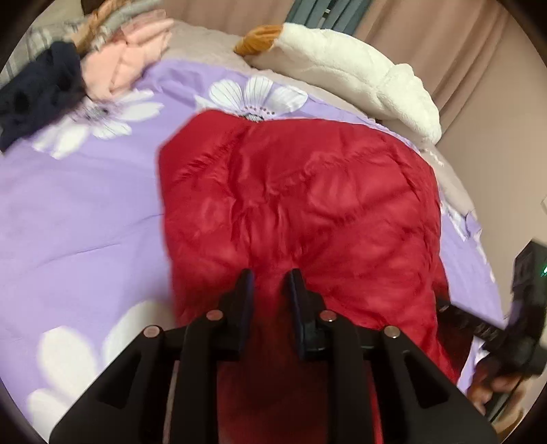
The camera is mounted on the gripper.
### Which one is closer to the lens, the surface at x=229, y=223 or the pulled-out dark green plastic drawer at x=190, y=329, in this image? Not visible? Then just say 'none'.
none

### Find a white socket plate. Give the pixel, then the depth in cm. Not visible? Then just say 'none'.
none

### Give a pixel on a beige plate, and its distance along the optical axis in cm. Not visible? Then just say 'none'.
none

### Check: the plush goose at x=345, y=68 nearer than 100 centimeters to camera? Not visible? Then just say 'none'.
yep

